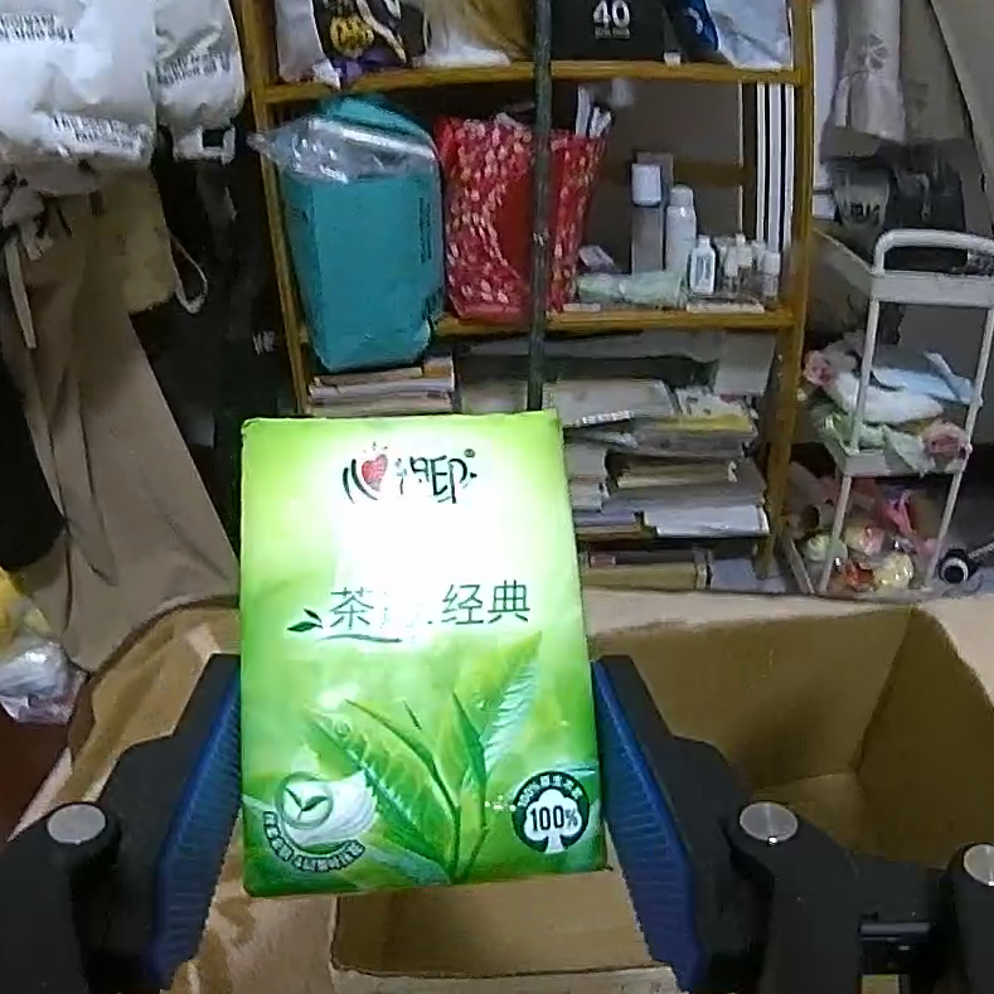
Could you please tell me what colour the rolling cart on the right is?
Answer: The cart on the right is white.
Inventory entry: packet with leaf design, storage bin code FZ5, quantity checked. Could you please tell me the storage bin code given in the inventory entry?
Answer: Bin code FZ5
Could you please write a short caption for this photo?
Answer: A gripper holds up a packet with a leaf design in front of cluttered shelves and an open cardboard box.
How far from the open brown cardboard box seen at <874, 725> is the green tissue pack seen at <415, 649>, in centimeters? Answer in a sentence.
Answer: The estimated distance from the open brown cardboard box seen at <874, 725> to the green tissue pack seen at <415, 649> is 32 cm.
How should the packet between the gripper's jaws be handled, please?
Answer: Grip it gently by its sides, with just enough pressure to hold it, so the soft wrapping isn't crushed or torn.
